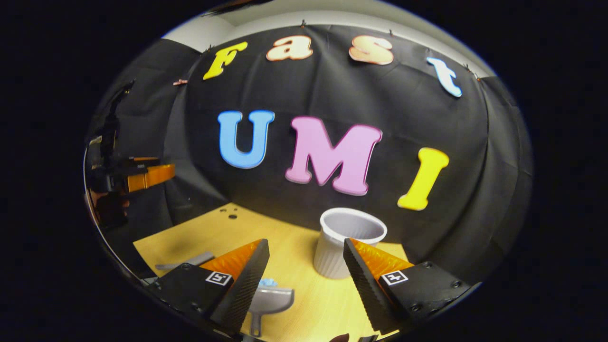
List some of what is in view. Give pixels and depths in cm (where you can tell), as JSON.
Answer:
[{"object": "white ribbed garbage bin", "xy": [330, 256]}, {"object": "blue trash scrap", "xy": [268, 282], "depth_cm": 39.8}, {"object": "grey dustpan", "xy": [271, 300]}]

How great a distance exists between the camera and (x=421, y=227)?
620 mm

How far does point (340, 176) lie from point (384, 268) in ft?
1.955

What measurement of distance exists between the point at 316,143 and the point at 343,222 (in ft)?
1.316

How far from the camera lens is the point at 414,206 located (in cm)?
60.6

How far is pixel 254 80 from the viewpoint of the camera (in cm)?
56.8

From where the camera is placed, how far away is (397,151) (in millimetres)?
555

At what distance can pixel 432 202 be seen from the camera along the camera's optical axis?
564 mm

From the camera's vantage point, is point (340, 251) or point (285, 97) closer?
point (340, 251)

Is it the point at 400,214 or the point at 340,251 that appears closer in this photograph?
the point at 340,251

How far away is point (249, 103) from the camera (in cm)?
61.3

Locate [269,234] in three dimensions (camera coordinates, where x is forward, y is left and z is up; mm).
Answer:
(719, 186, -351)

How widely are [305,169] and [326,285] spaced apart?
570mm

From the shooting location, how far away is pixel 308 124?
24.07 inches

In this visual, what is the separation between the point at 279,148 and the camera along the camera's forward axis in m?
0.681

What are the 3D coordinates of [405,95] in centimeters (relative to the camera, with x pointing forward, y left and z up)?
(45.7, -42.8, 38.4)

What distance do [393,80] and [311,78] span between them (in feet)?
1.181
